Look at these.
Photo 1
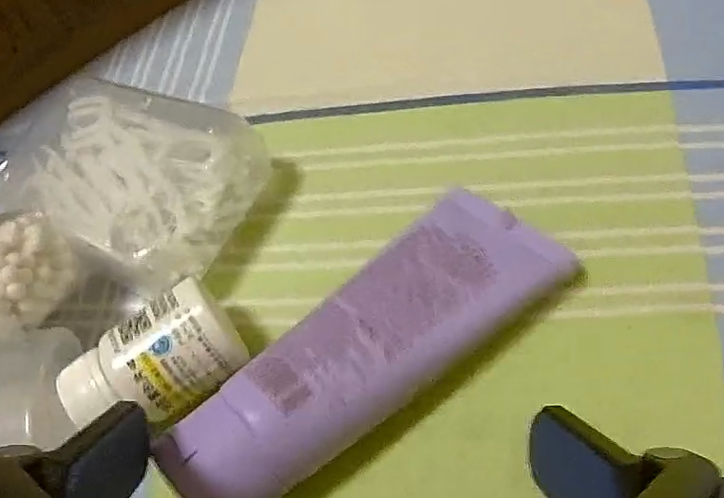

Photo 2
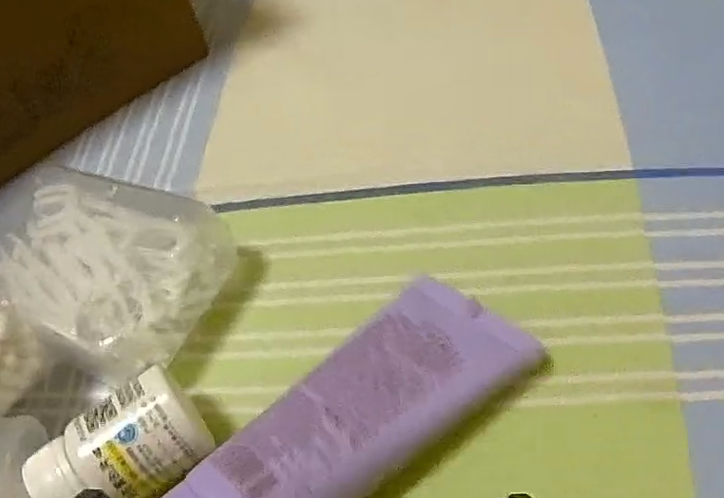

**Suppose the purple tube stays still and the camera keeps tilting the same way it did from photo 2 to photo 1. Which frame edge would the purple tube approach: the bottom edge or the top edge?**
the top edge

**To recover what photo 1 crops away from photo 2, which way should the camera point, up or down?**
up

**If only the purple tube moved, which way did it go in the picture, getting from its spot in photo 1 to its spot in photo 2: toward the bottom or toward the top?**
toward the bottom

